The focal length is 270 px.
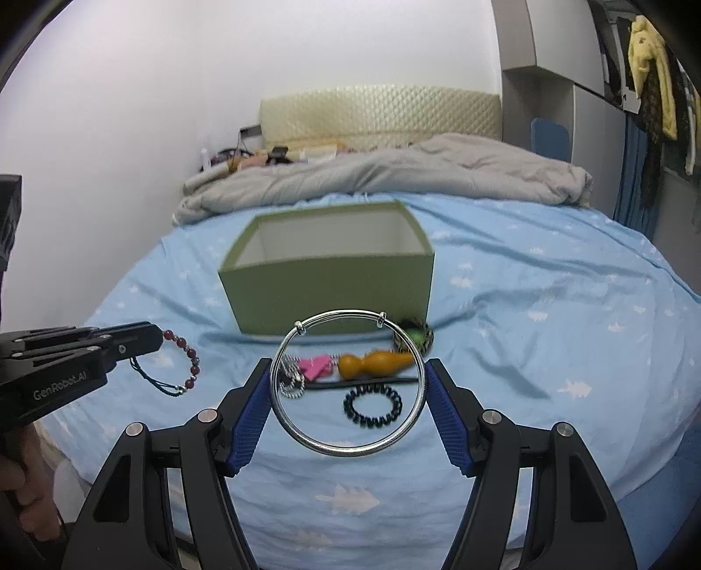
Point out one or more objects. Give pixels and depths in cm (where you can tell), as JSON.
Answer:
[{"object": "green box", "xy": [333, 290], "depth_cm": 29.9}, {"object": "silver bangle", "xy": [348, 382]}, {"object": "bead bracelet", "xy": [186, 364]}]

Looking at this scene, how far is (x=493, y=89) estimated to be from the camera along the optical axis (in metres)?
1.385

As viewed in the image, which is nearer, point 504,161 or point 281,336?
point 281,336

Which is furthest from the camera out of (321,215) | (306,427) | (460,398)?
(321,215)

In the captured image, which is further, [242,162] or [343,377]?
[242,162]

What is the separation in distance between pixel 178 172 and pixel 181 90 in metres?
0.601

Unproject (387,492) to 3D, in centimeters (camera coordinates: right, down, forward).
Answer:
(3.1, 16.1, 17.3)

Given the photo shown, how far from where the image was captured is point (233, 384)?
27.6 cm

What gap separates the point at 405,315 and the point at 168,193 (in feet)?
5.223

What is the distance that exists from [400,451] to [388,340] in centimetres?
14.4

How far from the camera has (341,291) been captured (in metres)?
0.300

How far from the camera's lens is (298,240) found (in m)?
0.446

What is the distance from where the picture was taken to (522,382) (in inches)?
8.95

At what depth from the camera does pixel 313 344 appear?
0.324 m

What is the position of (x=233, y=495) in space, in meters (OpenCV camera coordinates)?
(-0.101, 0.179, 0.173)

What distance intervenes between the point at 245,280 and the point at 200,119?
1932mm

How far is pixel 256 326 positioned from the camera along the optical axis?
1.068 feet

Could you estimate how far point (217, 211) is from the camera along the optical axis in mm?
806
